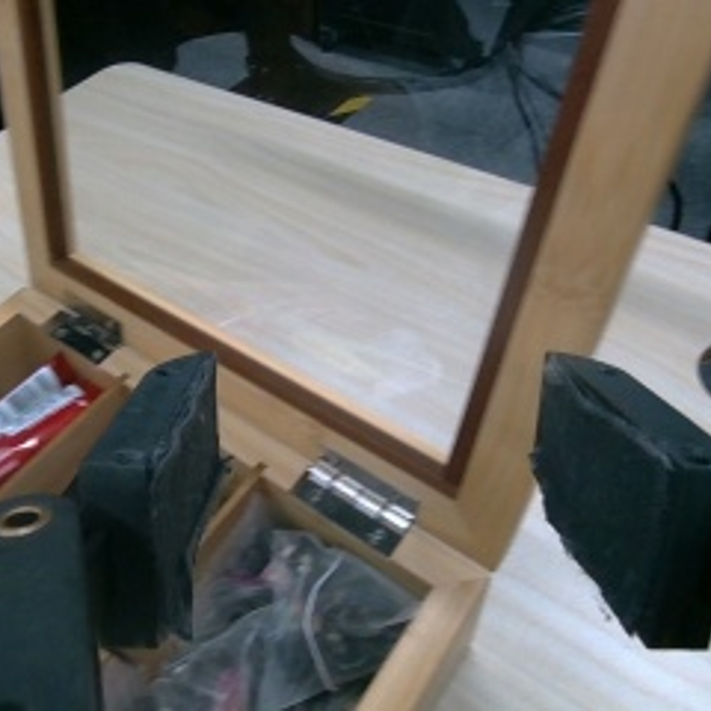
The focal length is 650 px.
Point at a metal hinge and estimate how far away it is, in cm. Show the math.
Location: (339, 487)
Opposite edges: (308, 467), (406, 532)
Apparent size = √((406 − 308)² + (532 − 467)²) = 118 px
Real size ≈ 3.8 cm
Distance = focal length × real size ÷ apparent size = 650 × 3.8 ÷ 118 = 20.9 cm
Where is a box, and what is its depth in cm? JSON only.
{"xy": [294, 428], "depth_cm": 21.5}
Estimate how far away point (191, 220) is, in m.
0.266
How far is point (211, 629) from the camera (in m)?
0.201
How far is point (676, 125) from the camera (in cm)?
11.7
